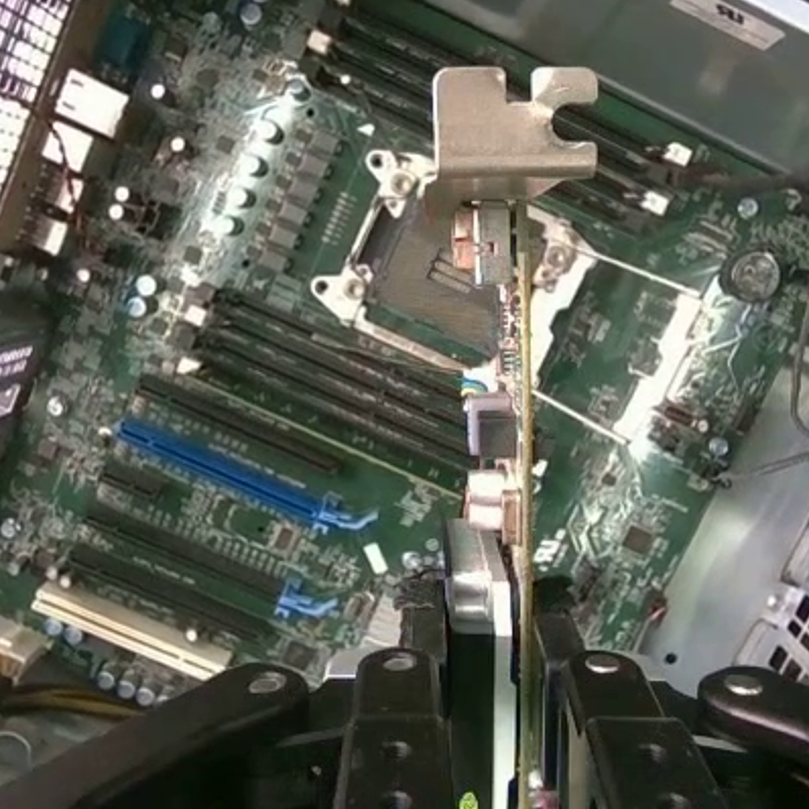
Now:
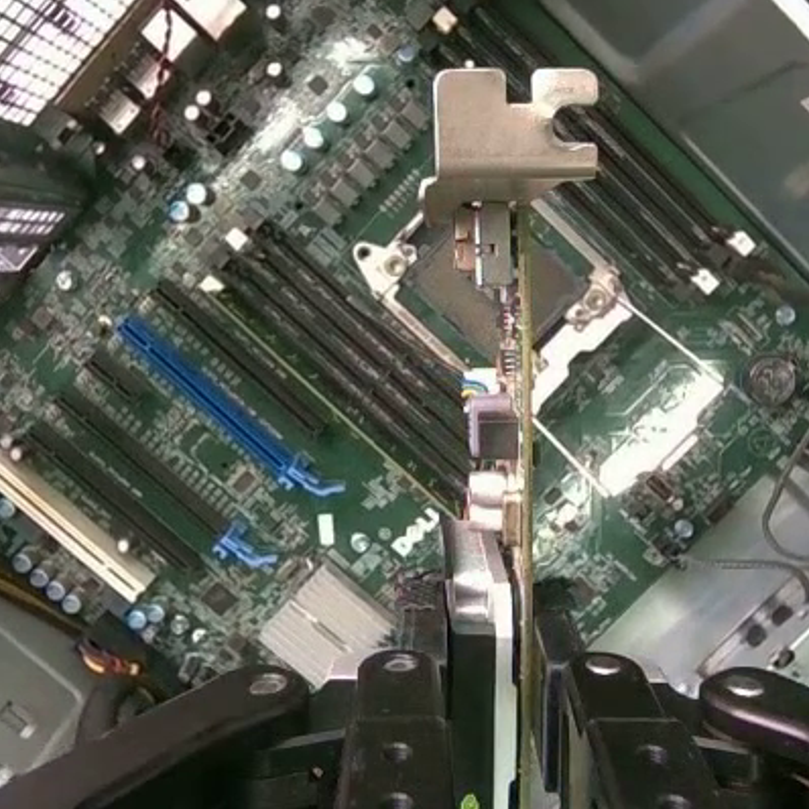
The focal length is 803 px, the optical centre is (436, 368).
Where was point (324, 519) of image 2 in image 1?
[370, 549]
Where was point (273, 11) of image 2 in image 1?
[157, 90]
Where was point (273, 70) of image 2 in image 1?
[177, 145]
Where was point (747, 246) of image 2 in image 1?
[683, 156]
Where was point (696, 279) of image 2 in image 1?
[645, 204]
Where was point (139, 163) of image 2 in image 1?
[84, 276]
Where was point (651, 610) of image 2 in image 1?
[715, 534]
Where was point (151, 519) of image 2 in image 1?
[210, 601]
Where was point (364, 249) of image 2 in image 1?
[321, 282]
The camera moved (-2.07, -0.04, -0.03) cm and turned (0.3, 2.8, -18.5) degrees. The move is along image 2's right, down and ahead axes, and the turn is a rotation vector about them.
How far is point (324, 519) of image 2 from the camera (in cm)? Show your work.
Match in image 1: (370, 549)
Lens distortion: small
Without the rotation = (370, 549) rotated by (-0.3, -2.8, 18.5) degrees = (276, 518)
Parallax in x = 276 - 324 = -48 px
Pixels from centre = 276 - 436 = -160 px
Depth = (focal length * move right - pixels from centre * move ahead) / parallax = (803 * (-2.07) - (-160) * (-0.03)) / (-48) = (-1662.21 - 4.8) / (-48) = -1667.01 / (-48) = 34.7 cm
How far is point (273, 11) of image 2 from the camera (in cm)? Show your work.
Match in image 1: (157, 90)
Lens distortion: small
Without the rotation = (157, 90) rotated by (-0.3, -2.8, 18.5) degrees = (218, 9)
Parallax in x = 218 - 273 = -55 px
Pixels from centre = 218 - 436 = -218 px
Depth = (focal length * move right - pixels from centre * move ahead) / parallax = (803 * (-2.07) - (-218) * (-0.03)) / (-55) = (-1662.21 - 6.54) / (-55) = -1668.75 / (-55) = 30.3 cm
